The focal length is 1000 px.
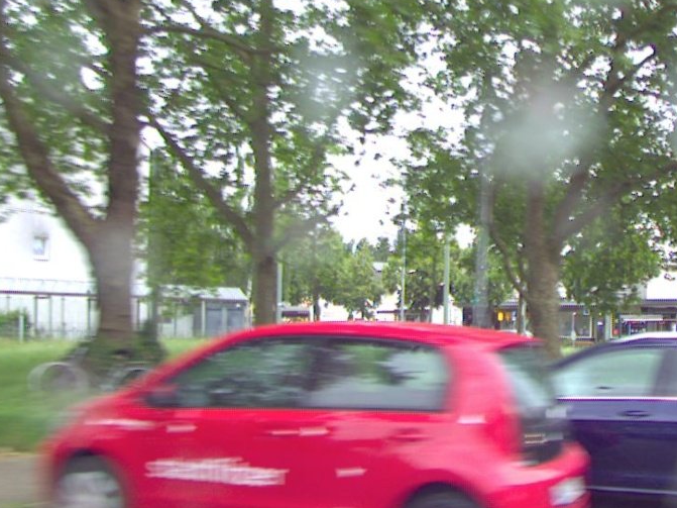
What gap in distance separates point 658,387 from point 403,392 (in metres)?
2.92

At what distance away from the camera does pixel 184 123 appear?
20.6m

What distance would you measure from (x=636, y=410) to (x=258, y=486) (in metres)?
3.31

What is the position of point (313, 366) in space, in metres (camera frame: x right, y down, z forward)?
(-0.14, 0.64, 5.88)

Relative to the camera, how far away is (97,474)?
643cm

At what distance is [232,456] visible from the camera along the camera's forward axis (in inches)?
234

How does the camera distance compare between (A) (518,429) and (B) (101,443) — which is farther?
(B) (101,443)

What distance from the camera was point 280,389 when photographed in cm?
600

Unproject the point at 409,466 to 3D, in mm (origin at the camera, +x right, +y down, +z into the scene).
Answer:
(394, 1130, 5473)

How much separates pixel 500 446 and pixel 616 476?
2747 millimetres

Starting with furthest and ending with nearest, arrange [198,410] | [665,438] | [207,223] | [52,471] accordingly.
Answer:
[207,223]
[665,438]
[52,471]
[198,410]

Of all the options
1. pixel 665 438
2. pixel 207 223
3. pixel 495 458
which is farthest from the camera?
pixel 207 223

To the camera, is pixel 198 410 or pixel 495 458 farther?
pixel 198 410

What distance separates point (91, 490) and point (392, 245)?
800 inches

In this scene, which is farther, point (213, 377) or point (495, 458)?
point (213, 377)

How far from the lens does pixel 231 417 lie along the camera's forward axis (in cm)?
599

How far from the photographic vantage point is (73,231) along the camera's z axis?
568 inches

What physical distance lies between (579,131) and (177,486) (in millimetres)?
12591

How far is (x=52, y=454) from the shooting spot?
654 cm

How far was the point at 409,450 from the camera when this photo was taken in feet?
18.0

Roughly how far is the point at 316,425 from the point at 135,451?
1.26 metres

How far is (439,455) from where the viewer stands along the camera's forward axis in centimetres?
539

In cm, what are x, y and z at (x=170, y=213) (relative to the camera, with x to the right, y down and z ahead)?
(-385, -86, 2345)
